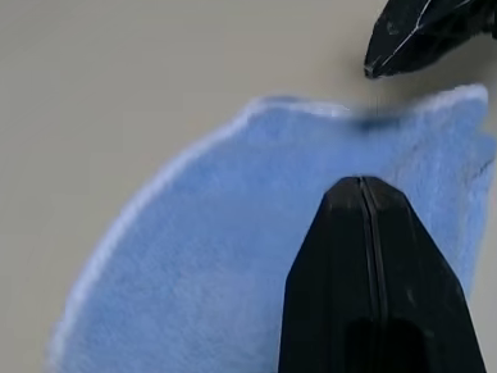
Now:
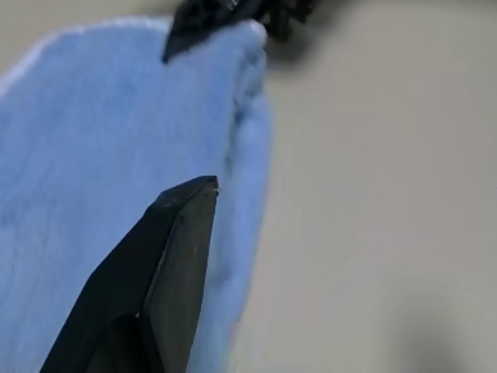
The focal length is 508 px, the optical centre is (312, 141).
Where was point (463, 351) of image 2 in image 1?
out of view
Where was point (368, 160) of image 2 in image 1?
out of view
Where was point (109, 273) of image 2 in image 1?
on the gripper
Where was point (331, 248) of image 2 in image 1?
hidden
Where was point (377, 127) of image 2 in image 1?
out of view
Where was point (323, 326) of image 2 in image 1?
out of view
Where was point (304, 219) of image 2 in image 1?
hidden
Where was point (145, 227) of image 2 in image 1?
on the gripper
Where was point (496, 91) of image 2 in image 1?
out of view
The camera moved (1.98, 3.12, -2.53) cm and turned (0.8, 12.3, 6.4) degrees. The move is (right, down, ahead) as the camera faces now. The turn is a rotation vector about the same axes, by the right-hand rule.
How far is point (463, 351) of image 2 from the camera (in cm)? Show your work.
Match in image 1: out of view, so can't triangulate
Depth ≈ 17.9 cm
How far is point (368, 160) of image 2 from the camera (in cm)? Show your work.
Match in image 1: out of view, so can't triangulate
Depth ≈ 24.9 cm
